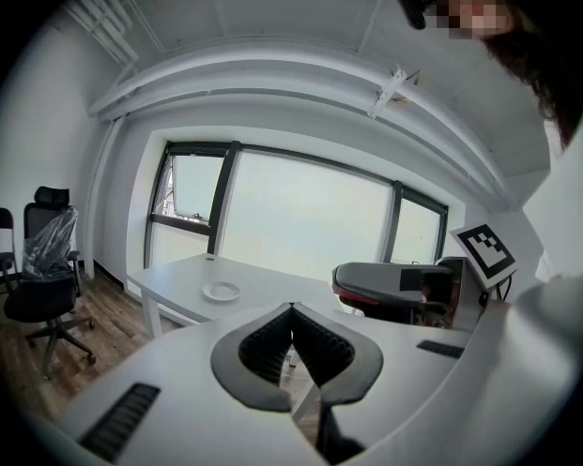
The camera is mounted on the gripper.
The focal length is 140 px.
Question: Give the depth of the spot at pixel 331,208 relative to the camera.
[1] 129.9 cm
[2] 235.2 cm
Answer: [1]

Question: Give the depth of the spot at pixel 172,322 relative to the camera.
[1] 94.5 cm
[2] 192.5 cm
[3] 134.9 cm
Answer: [1]

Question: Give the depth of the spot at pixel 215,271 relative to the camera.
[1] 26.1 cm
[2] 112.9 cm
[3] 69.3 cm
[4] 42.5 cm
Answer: [3]

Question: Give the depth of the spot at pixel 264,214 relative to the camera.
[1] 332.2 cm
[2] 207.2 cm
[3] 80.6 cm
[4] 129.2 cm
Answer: [4]

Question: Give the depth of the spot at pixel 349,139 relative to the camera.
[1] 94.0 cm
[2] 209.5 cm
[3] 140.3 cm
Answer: [1]

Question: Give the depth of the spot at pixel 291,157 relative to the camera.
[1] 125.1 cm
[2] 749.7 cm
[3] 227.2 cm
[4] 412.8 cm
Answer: [1]

